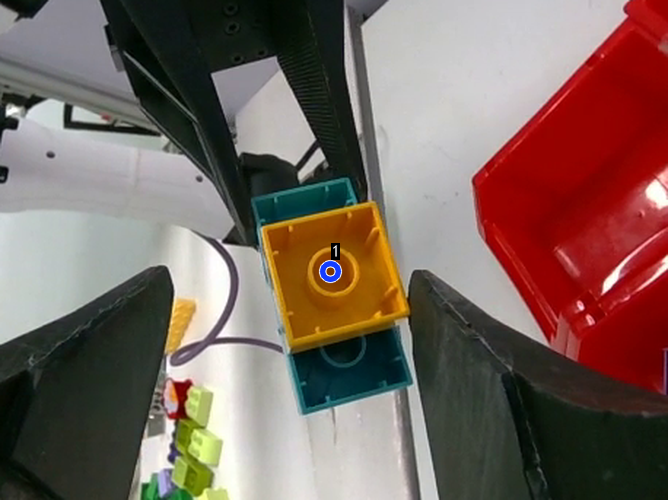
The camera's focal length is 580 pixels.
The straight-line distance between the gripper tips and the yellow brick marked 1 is 1 centimeter.
